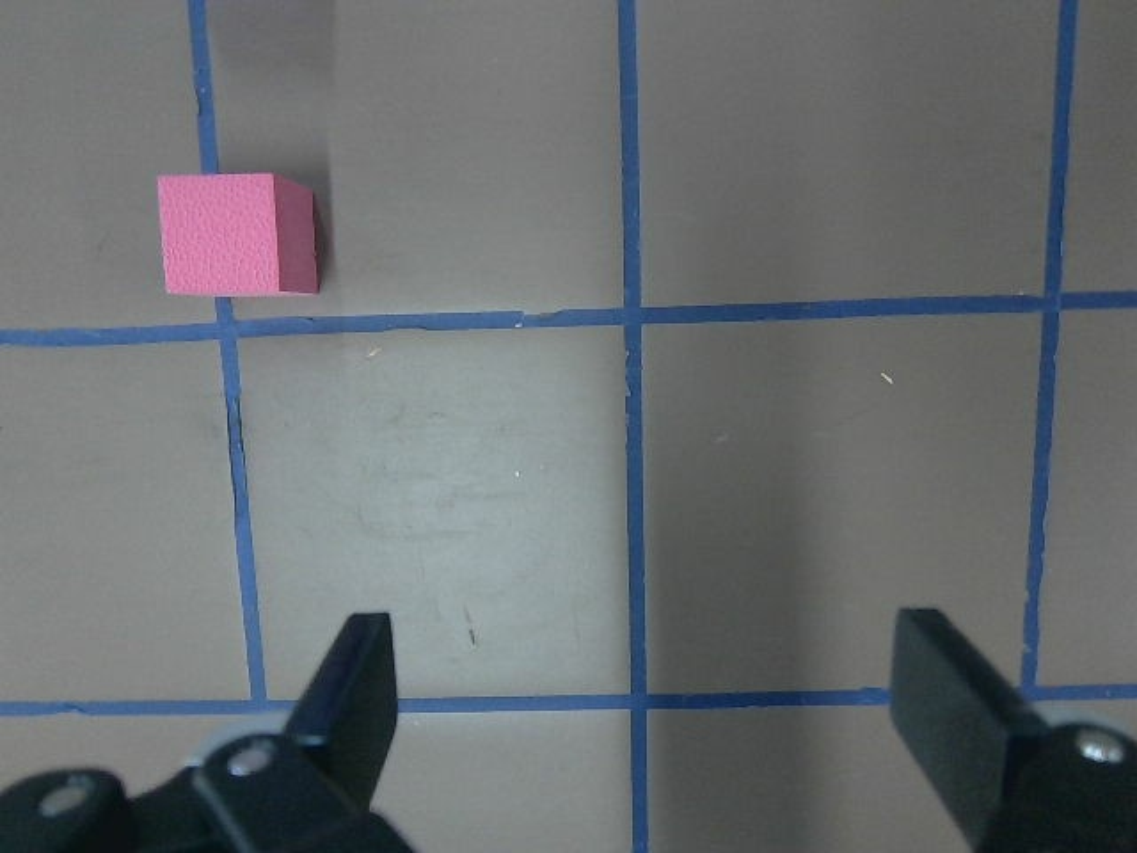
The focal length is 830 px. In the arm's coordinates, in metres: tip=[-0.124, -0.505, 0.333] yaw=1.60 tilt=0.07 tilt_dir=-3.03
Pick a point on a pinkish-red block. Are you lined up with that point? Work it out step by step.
Pinkish-red block: pixel (238, 231)
Where the gripper would land: (619, 413)
Offset right in the image ≈ -0.195 m
Offset up in the image ≈ 0.103 m
Image right, in the arm's axes = (cos(yaw), sin(yaw)) = (cos(1.60), sin(1.60)) = (-0.029, 1.000)
Image up, in the arm's axes = (-sin(yaw), cos(yaw)) = (-1.000, -0.029)
Move = offset right × image right + offset up × image up = -0.195 × (-0.029, 1.000) + 0.103 × (-1.000, -0.029) = (-0.097, -0.198) m
New position = tip + move = (-0.124, -0.505) + (-0.097, -0.198) = (-0.221, -0.703) m
Distance to move = √((-0.097)² + (-0.198)²) = 0.220 m
Lined up (within 0.02 m)? 0.220 ≥ 0.02, so no
